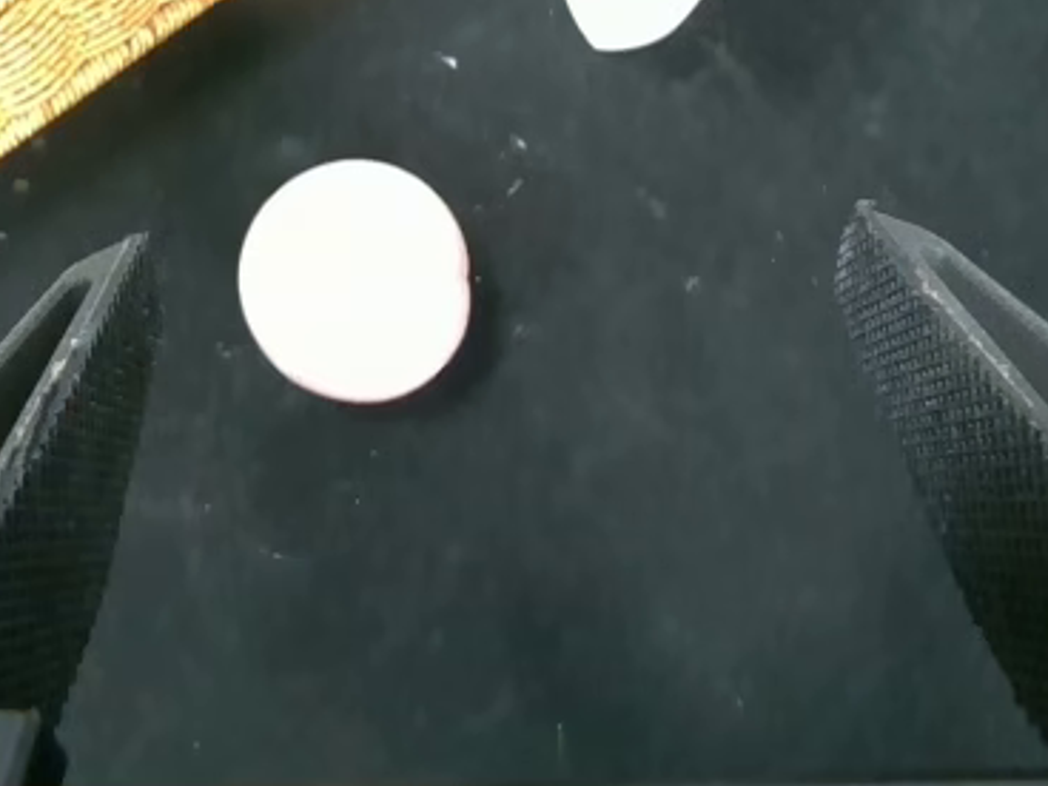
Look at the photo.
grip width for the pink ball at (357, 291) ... 6.3 cm.
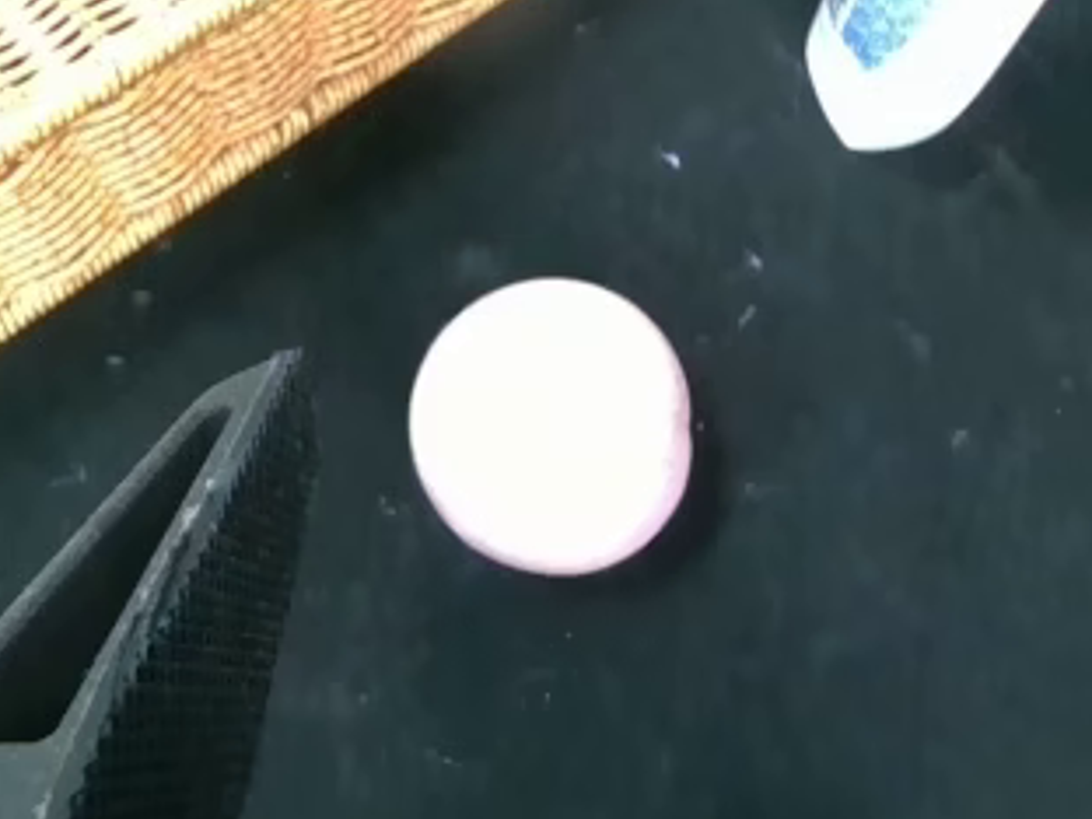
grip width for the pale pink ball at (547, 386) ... 6.3 cm.
